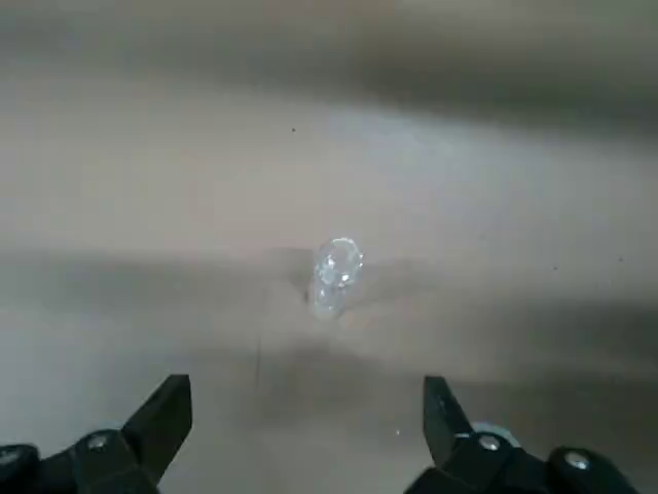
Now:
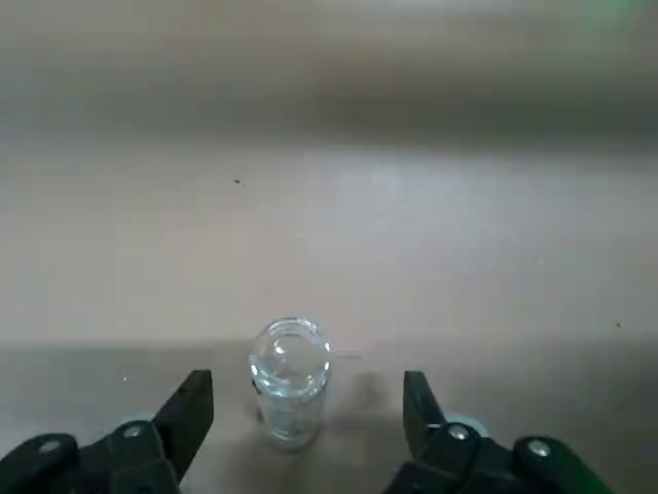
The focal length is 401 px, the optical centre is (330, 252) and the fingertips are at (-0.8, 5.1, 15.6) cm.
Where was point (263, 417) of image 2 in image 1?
[309, 297]
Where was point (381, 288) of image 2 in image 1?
[396, 223]
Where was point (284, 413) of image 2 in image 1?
[325, 294]
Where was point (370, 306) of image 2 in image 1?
[388, 235]
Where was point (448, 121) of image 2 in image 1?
[466, 92]
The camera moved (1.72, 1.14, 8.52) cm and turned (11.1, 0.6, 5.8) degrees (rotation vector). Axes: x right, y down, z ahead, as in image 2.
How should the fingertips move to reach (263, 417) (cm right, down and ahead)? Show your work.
In image 1: (309, 297)
Lens distortion: small
Without the rotation = (309, 297) rotated by (-11.1, -0.6, -5.8) degrees = (313, 381)
Disparity in x = 313 − 263 = 50 px
Pixels from centre = 313 − 330 = -17 px
Depth = (focal length × move right − pixels from centre × move ahead) ÷ disparity = (401 × 1.72 − (-17) × 8.52) ÷ 50 = (689.72 − (-144.84)) ÷ 50 = 834.56 ÷ 50 = 16.7 cm
Right of the camera = (x − centre x) × depth ÷ focal length = (263 − 330) × 16.7 ÷ 401 = -2.8 cm
Down from the camera = (y − centre y) × depth ÷ focal length = (417 − 252) × 16.7 ÷ 401 = 6.9 cm
From the fingertips = (right, down, depth) − fingertips = (-2.8, 6.9, 16.7) − (-0.8, 5.1, 15.6) = (-2.0, 1.8, 1.1) cm
Is that point where the fingertips would close? no
